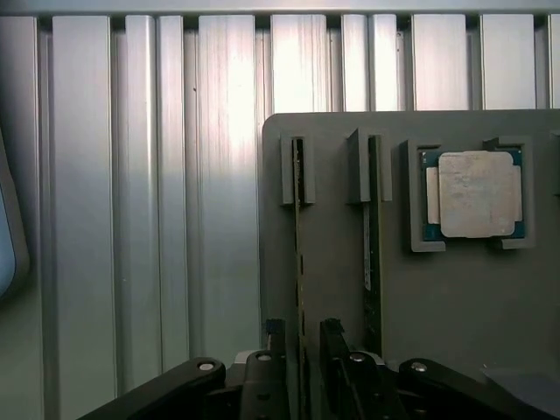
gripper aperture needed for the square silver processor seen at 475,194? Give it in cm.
~4.1 cm.
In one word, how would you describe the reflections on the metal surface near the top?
Bright
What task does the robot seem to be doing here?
Handling computer parts in a holder
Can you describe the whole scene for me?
A black gripper reaches in from the bottom over a dark grey holder, where two thin circuit boards stand on edge. A square silver processor sits in its own slot to the right. The holder rests on a ridged metal surface, and part of a rounded object shows at the left edge.
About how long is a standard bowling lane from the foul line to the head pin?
It is 60 feet, or about 18.3 metres, long.
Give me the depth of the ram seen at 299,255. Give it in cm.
~17.0 cm.
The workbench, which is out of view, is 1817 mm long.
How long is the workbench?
The workbench is 1817 mm long.
